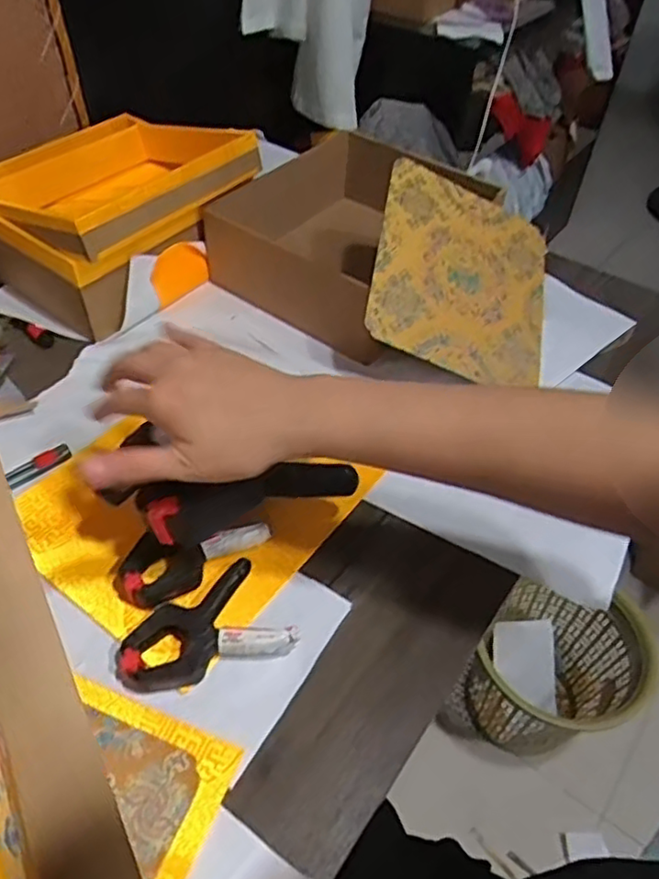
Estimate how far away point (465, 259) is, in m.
0.627
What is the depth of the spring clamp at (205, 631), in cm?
45.0
